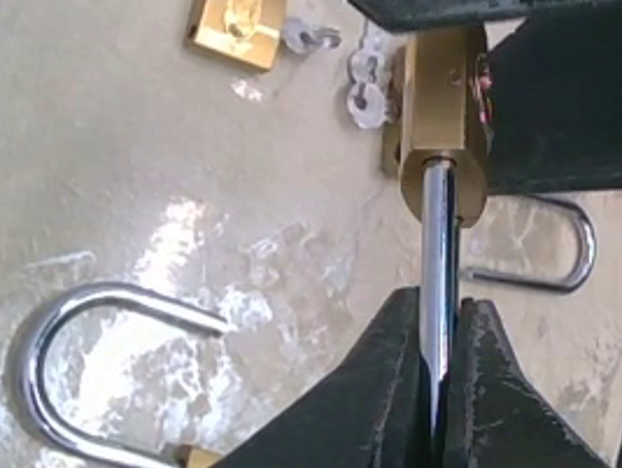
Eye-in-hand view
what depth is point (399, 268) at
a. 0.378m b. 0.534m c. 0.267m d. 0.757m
a. 0.378m

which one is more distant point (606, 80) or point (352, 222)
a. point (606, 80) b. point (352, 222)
b. point (352, 222)

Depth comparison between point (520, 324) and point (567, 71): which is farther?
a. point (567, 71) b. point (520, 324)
b. point (520, 324)

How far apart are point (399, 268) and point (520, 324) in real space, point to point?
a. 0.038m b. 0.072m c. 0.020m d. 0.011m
b. 0.072m

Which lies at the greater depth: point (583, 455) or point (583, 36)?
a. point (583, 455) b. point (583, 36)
b. point (583, 36)

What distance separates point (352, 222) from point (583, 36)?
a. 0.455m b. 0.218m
b. 0.218m

